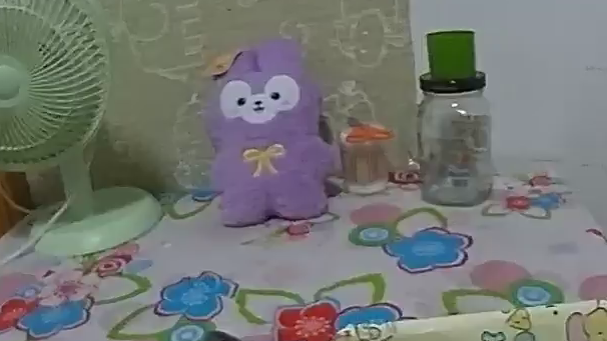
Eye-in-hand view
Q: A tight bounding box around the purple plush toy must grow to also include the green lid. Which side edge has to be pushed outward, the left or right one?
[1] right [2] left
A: 1
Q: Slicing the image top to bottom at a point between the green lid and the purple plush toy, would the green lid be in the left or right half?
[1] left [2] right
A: 2
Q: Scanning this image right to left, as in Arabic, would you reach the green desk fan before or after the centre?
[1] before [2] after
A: 2
